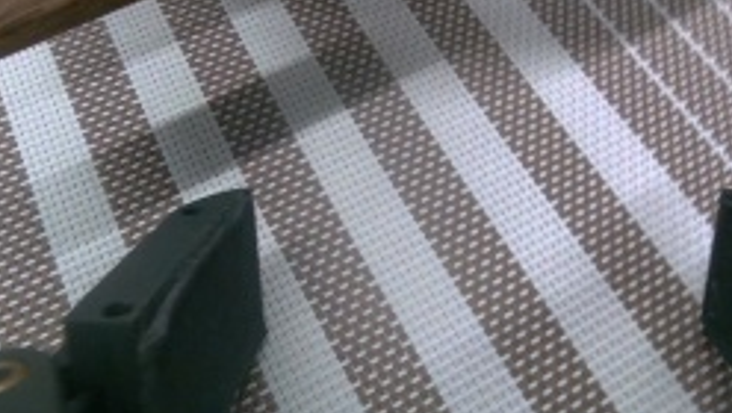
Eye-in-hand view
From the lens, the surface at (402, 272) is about 11 cm away.
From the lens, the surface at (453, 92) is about 12 cm away.
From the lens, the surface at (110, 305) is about 7 cm away.
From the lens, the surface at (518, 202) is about 11 cm away.
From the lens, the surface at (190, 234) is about 8 cm away.
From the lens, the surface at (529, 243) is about 11 cm away.
